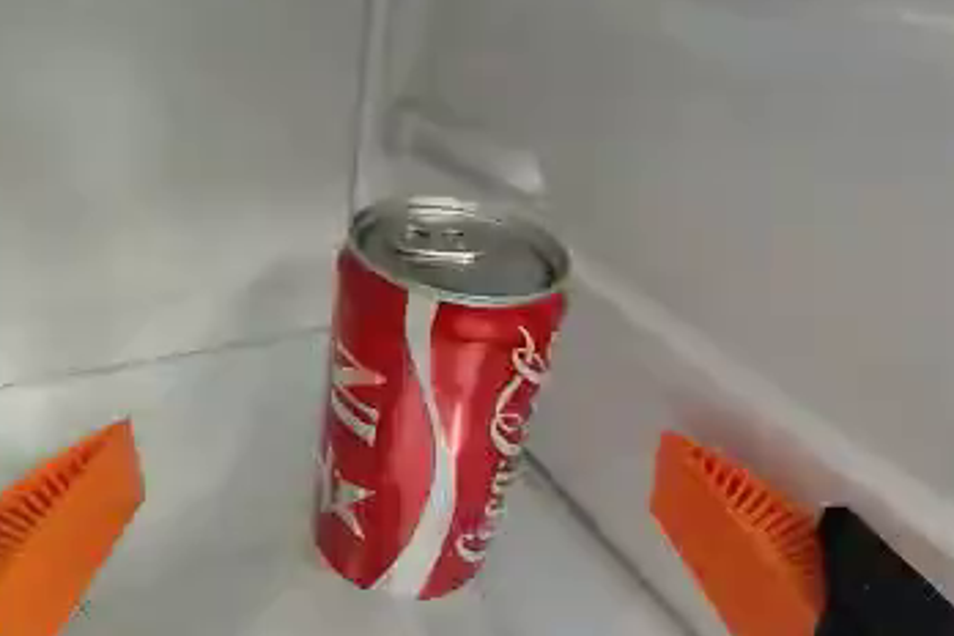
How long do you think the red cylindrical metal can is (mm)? 107 mm
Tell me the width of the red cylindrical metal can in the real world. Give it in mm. 50 mm
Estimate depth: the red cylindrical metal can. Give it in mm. 149 mm
